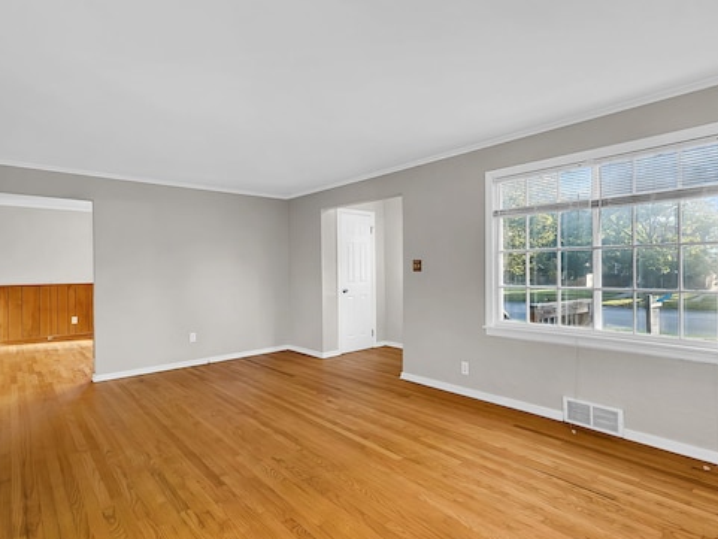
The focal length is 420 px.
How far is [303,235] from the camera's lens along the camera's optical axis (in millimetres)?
6355

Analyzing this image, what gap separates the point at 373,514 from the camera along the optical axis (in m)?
2.25

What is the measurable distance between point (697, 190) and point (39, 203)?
8790 millimetres

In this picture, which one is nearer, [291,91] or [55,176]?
[291,91]

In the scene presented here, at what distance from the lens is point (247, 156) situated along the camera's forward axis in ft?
14.1

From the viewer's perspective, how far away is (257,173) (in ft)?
16.6

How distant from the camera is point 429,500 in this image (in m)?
2.37

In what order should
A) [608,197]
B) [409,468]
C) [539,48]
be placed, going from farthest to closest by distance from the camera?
[608,197] → [409,468] → [539,48]

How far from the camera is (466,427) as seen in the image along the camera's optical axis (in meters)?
3.41

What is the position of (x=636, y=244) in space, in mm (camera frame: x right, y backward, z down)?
(2057, -3130, -189)

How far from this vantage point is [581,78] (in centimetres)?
268

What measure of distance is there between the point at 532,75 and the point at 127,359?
512 centimetres

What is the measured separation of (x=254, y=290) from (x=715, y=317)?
5.22 meters

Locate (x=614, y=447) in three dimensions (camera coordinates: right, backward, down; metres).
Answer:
(1.82, -3.02, 1.27)

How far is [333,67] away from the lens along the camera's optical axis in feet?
8.08

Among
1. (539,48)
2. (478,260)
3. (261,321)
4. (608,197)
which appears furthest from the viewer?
(261,321)

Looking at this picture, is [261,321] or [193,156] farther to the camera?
[261,321]

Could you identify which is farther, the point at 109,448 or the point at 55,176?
the point at 55,176

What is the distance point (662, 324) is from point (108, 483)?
386 centimetres

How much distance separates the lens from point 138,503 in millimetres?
2360

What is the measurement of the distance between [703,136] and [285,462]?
3517 millimetres

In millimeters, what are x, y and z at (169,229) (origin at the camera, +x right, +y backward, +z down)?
(-2433, -5403, -518)

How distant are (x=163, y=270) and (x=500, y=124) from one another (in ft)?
14.0
